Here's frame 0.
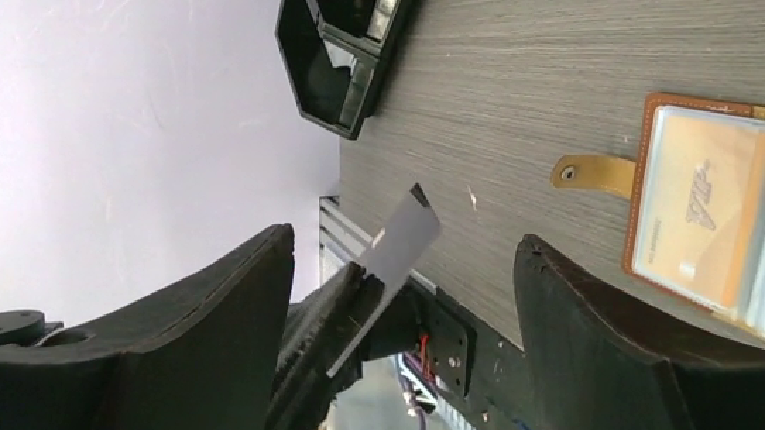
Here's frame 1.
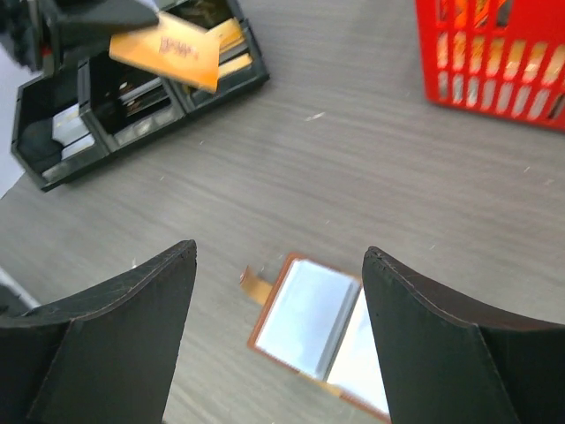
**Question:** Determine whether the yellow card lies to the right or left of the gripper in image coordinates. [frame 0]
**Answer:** Right

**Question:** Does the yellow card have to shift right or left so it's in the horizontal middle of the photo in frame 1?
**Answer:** Right

